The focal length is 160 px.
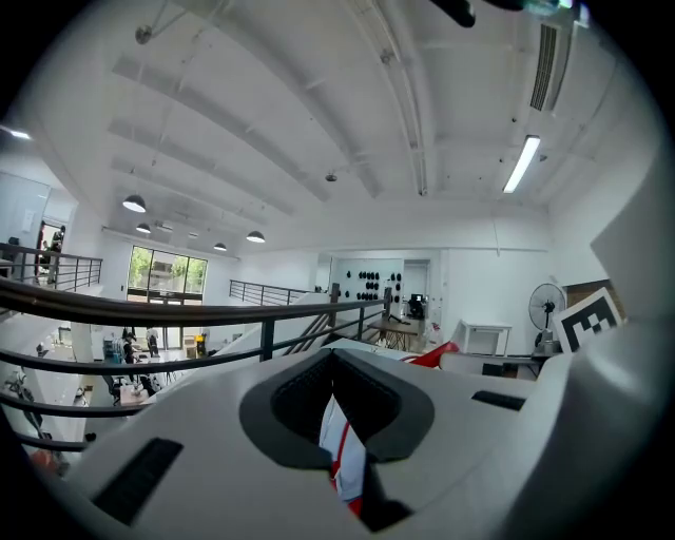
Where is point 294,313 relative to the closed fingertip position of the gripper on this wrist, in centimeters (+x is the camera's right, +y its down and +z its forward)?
(-26.3, 22.3, 83.7)

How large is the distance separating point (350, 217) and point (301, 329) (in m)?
3.139

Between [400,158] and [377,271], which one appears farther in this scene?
[377,271]

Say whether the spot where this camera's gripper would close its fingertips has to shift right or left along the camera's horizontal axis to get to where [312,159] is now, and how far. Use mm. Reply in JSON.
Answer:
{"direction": "left", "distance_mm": 496}

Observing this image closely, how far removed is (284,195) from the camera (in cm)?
420.5

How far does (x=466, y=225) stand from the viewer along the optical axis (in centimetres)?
283.6

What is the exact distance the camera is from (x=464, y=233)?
2850mm

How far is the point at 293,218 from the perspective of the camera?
17.303 ft

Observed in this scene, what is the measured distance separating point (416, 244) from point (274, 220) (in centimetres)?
489.9

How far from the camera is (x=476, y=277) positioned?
2604 millimetres

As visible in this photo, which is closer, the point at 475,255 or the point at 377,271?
the point at 475,255

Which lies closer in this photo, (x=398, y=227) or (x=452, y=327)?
(x=452, y=327)

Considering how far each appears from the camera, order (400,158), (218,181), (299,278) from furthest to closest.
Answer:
(299,278), (218,181), (400,158)

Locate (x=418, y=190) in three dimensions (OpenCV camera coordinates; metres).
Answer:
(1.842, -1.774, 3.128)

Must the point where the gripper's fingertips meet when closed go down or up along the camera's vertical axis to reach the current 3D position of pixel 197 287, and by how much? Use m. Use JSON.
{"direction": "down", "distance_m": 0.773}

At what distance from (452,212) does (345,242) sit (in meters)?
2.759

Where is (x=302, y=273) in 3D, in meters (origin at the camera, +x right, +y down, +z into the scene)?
(-1.089, 0.145, 5.029)

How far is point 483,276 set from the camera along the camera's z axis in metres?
2.525

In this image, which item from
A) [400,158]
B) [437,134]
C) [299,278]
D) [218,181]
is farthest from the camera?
[299,278]

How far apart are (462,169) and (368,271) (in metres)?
4.236

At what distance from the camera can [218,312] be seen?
0.573 metres

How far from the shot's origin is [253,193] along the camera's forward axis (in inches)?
150.59

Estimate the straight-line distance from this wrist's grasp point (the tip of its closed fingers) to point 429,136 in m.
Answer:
3.016

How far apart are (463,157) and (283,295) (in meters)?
5.932

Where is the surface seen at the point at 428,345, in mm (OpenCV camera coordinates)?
(2018, 1666, 2988)

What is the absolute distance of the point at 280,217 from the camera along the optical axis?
535.0cm

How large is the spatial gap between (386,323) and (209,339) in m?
7.765
